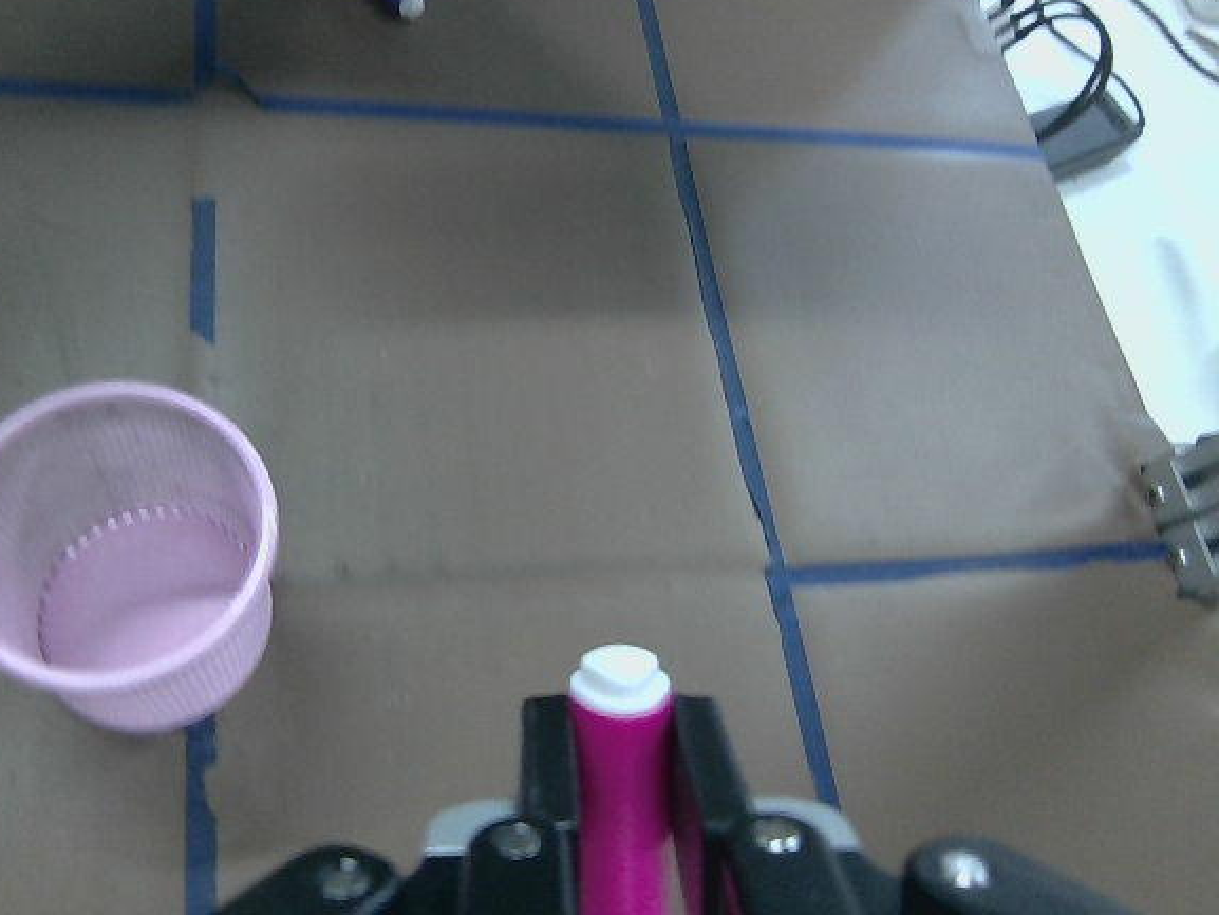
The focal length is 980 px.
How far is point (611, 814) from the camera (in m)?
0.145
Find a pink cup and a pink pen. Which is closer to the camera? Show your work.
Pink cup: at (108, 523), depth ≈ 36.3 cm
Pink pen: at (620, 687), depth ≈ 14.3 cm
Depths: 14.3 < 36.3
Closer: pink pen
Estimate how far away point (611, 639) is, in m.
0.397
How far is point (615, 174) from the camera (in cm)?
50.4
